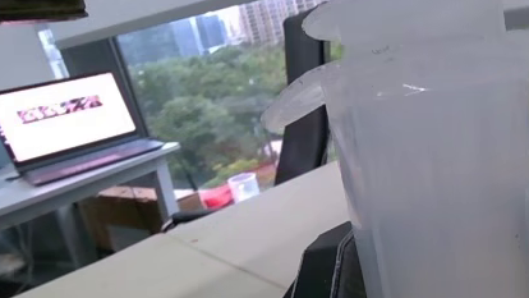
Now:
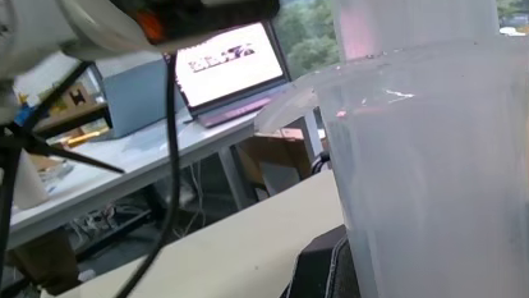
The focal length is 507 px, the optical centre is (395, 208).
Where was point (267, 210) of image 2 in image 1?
[80, 280]
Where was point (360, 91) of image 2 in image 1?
moved
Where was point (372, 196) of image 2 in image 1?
moved
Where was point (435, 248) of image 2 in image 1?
moved
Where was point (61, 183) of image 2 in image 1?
out of view
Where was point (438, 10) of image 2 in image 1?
moved
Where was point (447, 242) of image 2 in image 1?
moved
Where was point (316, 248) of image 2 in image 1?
on the gripper
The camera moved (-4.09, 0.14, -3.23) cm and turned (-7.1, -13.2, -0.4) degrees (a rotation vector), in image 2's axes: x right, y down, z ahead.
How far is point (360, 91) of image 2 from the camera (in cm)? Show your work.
Match in image 1: it moved, so can't triangulate
Depth: about 7.3 cm
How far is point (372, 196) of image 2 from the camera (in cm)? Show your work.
Match in image 1: it moved, so can't triangulate
Depth: about 7.8 cm
